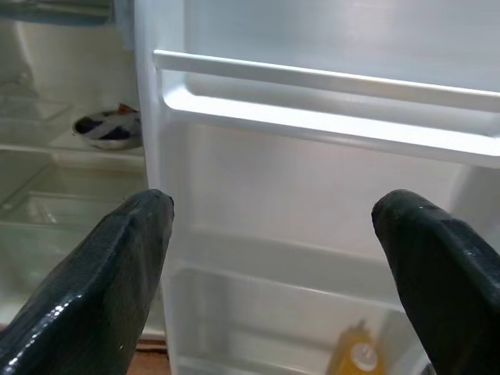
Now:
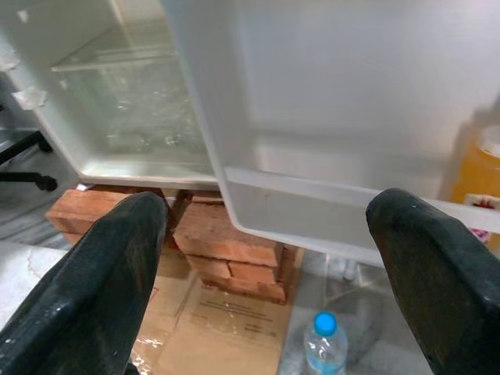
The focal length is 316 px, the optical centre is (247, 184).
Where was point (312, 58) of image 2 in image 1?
[255, 285]
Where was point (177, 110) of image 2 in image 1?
hidden
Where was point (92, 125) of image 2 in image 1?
[14, 271]
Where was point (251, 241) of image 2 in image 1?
out of view
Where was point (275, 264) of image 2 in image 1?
out of view
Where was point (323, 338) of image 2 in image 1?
out of view
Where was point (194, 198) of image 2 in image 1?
hidden
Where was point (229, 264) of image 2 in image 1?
out of view
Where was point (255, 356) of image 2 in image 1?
out of view
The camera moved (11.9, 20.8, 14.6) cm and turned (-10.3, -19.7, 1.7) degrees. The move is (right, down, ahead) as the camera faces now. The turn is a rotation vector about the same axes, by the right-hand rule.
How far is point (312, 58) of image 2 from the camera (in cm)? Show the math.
In image 1: (255, 285)
Lens distortion: small
Corrected for the turn = (255, 285) rotated by (10.3, 19.7, -1.7) degrees = (369, 228)
Shift in y = 228 - 58 = 170 px
Pixels from centre = 228 - 184 = 44 px
Depth = (focal length * move down - pixels from centre * move ahead) / shift = (316 * 20.8 - 44 * 14.6) / 170 = (6572.8 - 642.4) / 170 = 5930.4 / 170 = 34.9 cm
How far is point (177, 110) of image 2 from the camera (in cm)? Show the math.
In image 1: hidden, so can't triangulate
Estimated depth: about 66.3 cm
